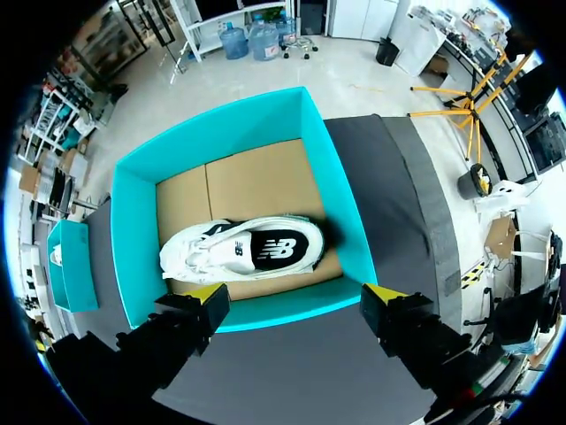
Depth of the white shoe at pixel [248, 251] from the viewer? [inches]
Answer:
9.1
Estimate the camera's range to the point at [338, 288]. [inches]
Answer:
9.6
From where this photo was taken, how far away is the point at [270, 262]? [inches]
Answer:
10.6
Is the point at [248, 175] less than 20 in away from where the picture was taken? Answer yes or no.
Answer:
yes
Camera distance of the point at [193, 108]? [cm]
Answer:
132.2
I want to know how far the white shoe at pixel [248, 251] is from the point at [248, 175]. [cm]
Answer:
17.2
